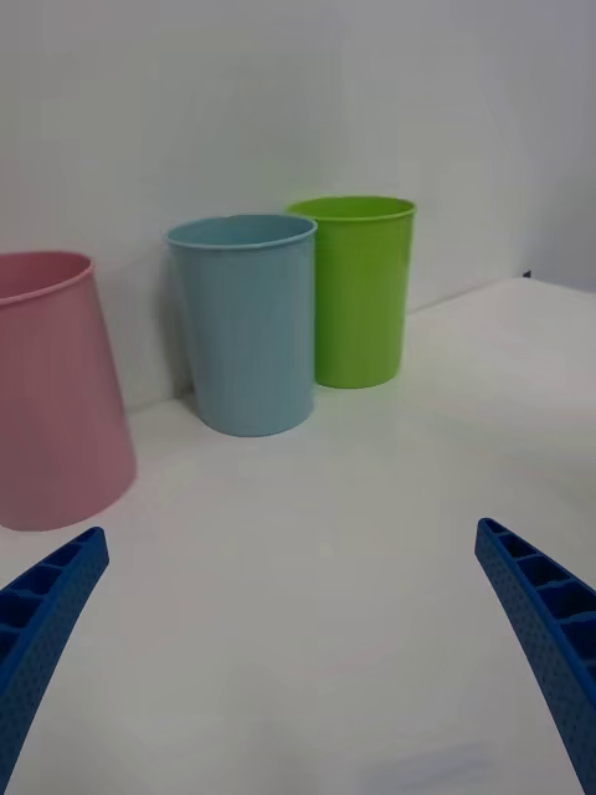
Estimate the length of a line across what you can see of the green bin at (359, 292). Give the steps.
Actual size ≈ 25.8 cm
Edge pixels: (352, 196), (352, 388)
Size in pixels = 388 - 196 = 192 px
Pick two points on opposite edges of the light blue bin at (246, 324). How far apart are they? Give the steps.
Actual size ≈ 26.2 cm
Edge pixels: (242, 215), (242, 436)
Size in pixels = 436 - 215 = 221 px
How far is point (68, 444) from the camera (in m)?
0.427
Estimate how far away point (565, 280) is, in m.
1.107
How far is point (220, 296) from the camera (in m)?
0.483
